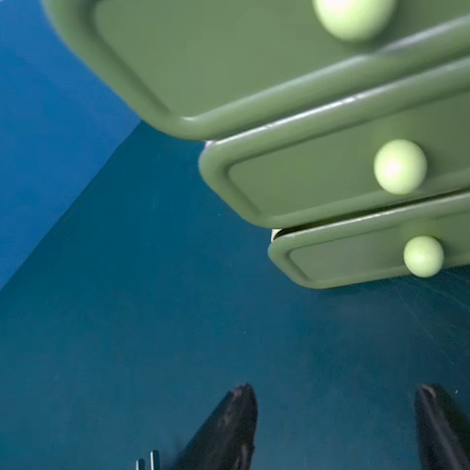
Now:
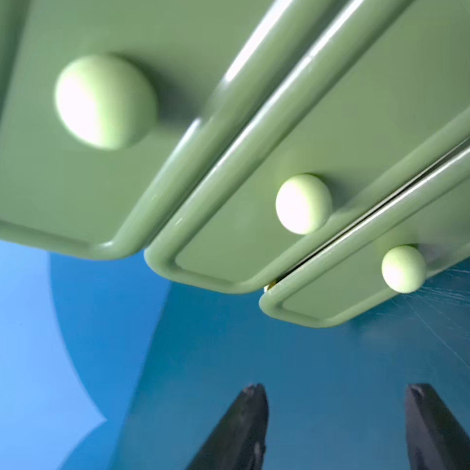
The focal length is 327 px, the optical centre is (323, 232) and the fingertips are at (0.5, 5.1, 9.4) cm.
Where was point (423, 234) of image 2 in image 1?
[453, 233]
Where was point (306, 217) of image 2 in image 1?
[402, 179]
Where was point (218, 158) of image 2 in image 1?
[357, 92]
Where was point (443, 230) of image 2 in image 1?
[465, 235]
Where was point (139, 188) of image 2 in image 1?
[267, 82]
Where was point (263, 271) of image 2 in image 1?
[296, 213]
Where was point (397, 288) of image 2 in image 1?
[416, 271]
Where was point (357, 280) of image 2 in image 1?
[365, 254]
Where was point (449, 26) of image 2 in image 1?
out of view
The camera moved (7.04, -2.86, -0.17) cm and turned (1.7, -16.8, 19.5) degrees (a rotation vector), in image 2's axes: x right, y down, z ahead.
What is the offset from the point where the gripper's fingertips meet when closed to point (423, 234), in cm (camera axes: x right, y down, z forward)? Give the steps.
In image 1: (453, 233)
Lens distortion: small
Corrected for the turn = (453, 233) rotated by (-1.7, 16.8, -19.5) degrees = (573, 174)
Shift in x = 573 - 423 = 150 px
Pixels from centre = 573 - 323 = 250 px
Depth = (focal length * move right - pixels from centre * move ahead) / shift = (327 * 7.04 - 250 * (-0.17)) / 150 = (2302.08 - (-42.5)) / 150 = 2344.58 / 150 = 15.6 cm
Right of the camera = (x - centre x) * depth / focal length = (423 - 323) * 15.6 / 327 = 4.8 cm
Down from the camera = (y - centre y) * depth / focal length = (234 - 232) * 15.6 / 327 = 0.1 cm
Offset = (right, down, depth) - fingertips = (4.8, 0.1, 15.6) - (0.5, 5.1, 9.4) = (4.3, -5.0, 6.2) cm
Between the fingers? no
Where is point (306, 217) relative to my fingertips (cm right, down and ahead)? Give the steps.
In image 1: (402, 179)
Lens distortion: small
Corrected for the turn = (402, 179) rotated by (-1.7, 16.8, -19.5) degrees = (487, 140)
Shift in x = 487 - 306 = 181 px
Pixels from centre = 487 - 323 = 164 px
Depth = (focal length * move right - pixels from centre * move ahead) / shift = (327 * 7.04 - 164 * (-0.17)) / 181 = (2302.08 - (-27.88)) / 181 = 2329.96 / 181 = 12.9 cm
Right of the camera = (x - centre x) * depth / focal length = (306 - 323) * 12.9 / 327 = -0.7 cm
Down from the camera = (y - centre y) * depth / focal length = (217 - 232) * 12.9 / 327 = -0.6 cm
Offset = (right, down, depth) - fingertips = (-0.7, -0.6, 12.9) - (0.5, 5.1, 9.4) = (-1.2, -5.7, 3.5) cm
Between the fingers? no
